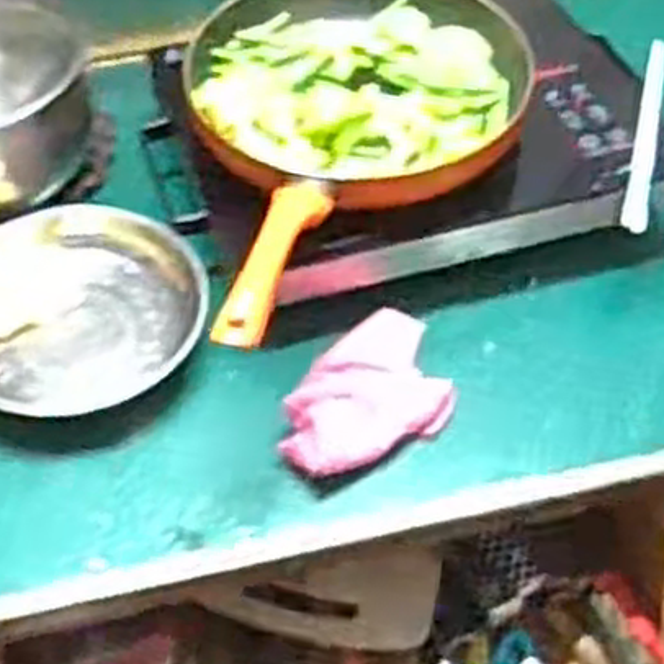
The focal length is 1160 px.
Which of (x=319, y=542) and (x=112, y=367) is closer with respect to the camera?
(x=319, y=542)

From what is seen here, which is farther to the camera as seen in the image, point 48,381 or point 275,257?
point 48,381

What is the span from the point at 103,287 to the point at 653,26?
0.796 meters

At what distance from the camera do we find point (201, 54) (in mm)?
995

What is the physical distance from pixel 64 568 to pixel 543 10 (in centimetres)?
84.4

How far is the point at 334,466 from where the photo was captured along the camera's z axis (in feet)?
2.696

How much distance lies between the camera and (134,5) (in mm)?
1153

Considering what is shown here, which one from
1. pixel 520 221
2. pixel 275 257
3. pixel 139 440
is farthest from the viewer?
pixel 520 221

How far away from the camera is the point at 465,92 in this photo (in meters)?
0.991

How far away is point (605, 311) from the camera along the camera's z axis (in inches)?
39.28

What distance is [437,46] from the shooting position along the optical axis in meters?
1.033

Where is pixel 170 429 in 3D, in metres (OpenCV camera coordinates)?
(-0.120, 0.072, 0.859)

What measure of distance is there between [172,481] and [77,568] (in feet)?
0.298

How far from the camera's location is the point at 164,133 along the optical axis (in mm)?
1020

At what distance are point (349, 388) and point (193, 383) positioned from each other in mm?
122

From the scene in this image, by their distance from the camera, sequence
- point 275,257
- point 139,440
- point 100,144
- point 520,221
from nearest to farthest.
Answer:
1. point 275,257
2. point 139,440
3. point 520,221
4. point 100,144

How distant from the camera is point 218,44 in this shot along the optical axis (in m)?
1.007

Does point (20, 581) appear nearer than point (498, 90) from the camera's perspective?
Yes

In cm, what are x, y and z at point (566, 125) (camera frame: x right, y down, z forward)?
(19.9, -17.6, 99.1)

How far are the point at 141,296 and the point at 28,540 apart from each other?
0.225m

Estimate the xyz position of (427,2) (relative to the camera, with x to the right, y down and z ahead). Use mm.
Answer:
(87, -301, 1047)

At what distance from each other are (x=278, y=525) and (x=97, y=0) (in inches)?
23.46

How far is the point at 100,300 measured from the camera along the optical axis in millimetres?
933
